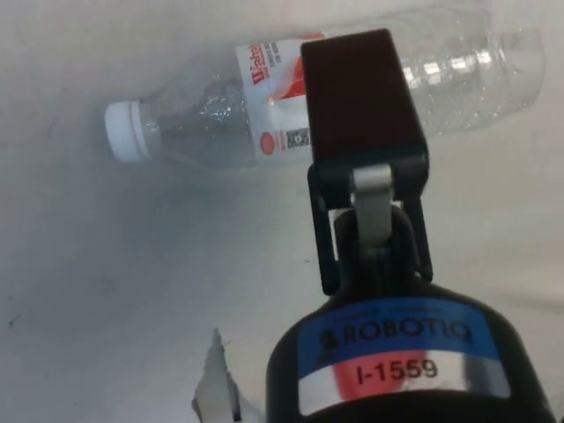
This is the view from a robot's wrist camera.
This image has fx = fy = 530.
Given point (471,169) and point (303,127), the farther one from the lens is point (471,169).
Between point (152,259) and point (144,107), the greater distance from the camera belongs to point (152,259).
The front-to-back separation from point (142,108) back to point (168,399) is 0.24 metres.
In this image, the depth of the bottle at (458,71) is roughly 0.27 metres.
